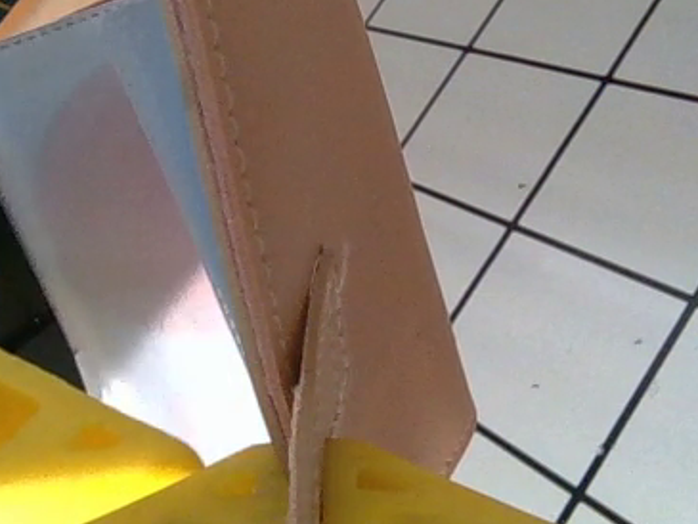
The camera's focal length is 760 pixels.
1. Check which of the point at (x=301, y=27) and the point at (x=14, y=10) is farther from the camera.
[A] the point at (x=301, y=27)
[B] the point at (x=14, y=10)
B
2. Estimate the distance that separates the point at (x=14, y=10) and the tan cover at (x=308, y=123).
[A] 0.661 m
[B] 1.383 m
[C] 0.315 m
A
3. Pick the nearer of the point at (x=230, y=111) and the point at (x=689, y=435).
[A] the point at (x=230, y=111)
[B] the point at (x=689, y=435)
A
4. What's the depth to the point at (x=220, y=62)?
[A] 0.176 m
[B] 0.088 m
[C] 0.045 m
B
5. Is the tan cover at (x=308, y=123) nearer the camera than the point at (x=41, y=303) is?
[A] Yes
[B] No
A
6. Estimate how far from the lens the point at (x=205, y=115) is.
[A] 0.061 m
[B] 0.123 m
[C] 0.043 m
[D] 0.087 m
D
7. Now find how far the point at (x=41, y=303) is from the point at (x=689, y=435).
[A] 0.271 m
[B] 0.156 m
[C] 0.823 m
[D] 0.472 m
A
